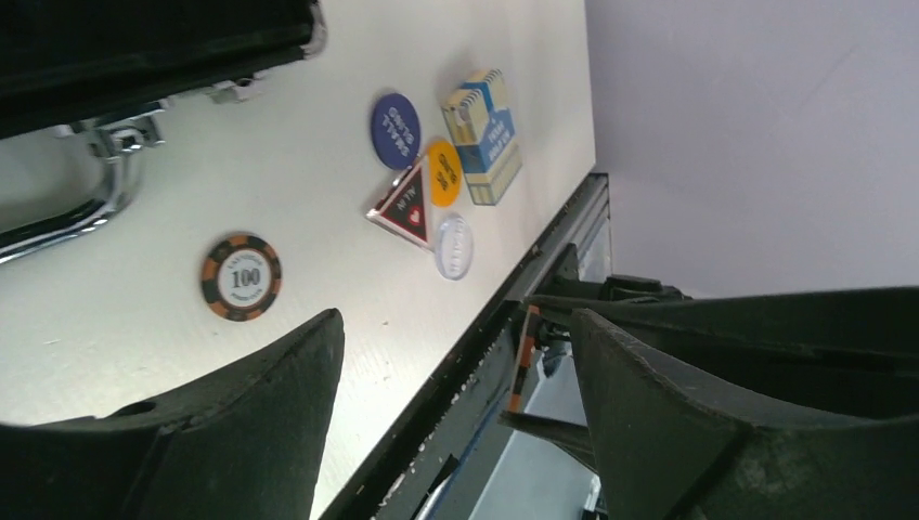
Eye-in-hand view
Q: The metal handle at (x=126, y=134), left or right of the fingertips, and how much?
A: 4.0 in left, more or less.
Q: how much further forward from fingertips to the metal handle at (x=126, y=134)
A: About 1.5 in.
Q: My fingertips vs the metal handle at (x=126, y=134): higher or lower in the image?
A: In the image, the fingertips appear lower than the metal handle at (x=126, y=134).
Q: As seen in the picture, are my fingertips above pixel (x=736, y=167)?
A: No.
